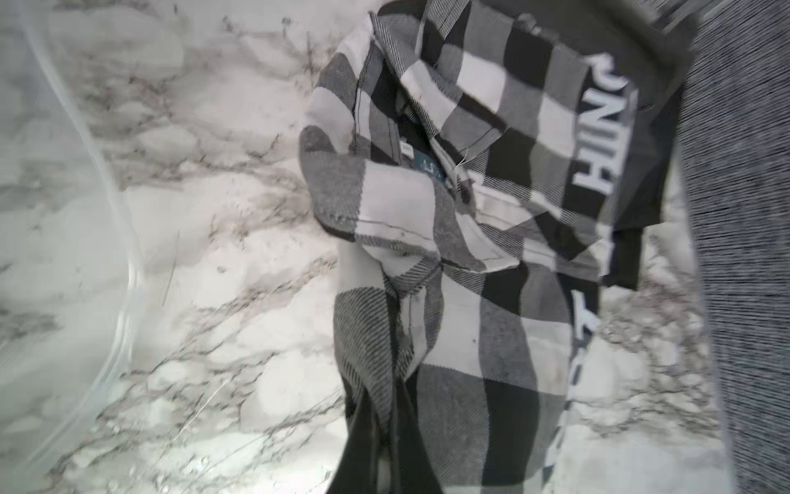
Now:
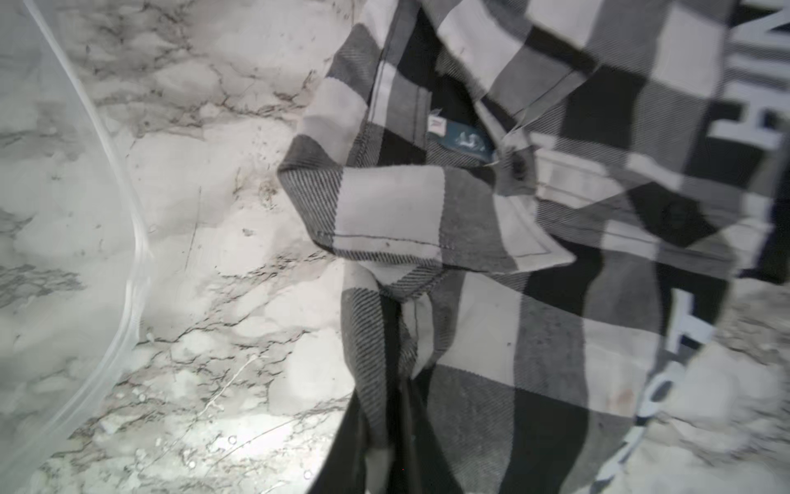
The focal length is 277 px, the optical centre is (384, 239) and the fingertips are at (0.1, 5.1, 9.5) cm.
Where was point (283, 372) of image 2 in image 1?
[254, 392]
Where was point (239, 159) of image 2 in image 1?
[215, 207]
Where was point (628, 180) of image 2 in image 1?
[534, 209]
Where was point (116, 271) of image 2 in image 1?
[99, 307]
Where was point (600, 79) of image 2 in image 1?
[508, 137]
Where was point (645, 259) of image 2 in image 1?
[549, 269]
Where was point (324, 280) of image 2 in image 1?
[290, 308]
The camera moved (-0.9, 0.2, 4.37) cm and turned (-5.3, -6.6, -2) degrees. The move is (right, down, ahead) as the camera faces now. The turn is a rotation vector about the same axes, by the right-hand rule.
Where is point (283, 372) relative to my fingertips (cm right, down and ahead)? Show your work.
Same point in image 1: (254, 392)
Lens distortion: small, but non-square pixels can throw off triangulation
Estimated depth ~ 18.4 cm
Right of the camera ~ -6.8 cm
Down from the camera ~ 8.2 cm
From the fingertips = (right, down, depth) - fingertips = (-6.8, 8.2, 18.4) - (0.1, 5.1, 9.5) = (-6.9, 3.1, 8.9) cm
Between the fingers? no
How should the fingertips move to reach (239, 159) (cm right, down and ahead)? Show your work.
Same point in image 1: (215, 207)
Lens distortion: small, but non-square pixels can throw off triangulation
Estimated depth ~ 19.2 cm
Right of the camera ~ -10.0 cm
Down from the camera ~ -5.2 cm
From the fingertips = (right, down, depth) - fingertips = (-10.0, -5.2, 19.2) - (0.1, 5.1, 9.5) = (-10.1, -10.3, 9.7) cm
Between the fingers? no
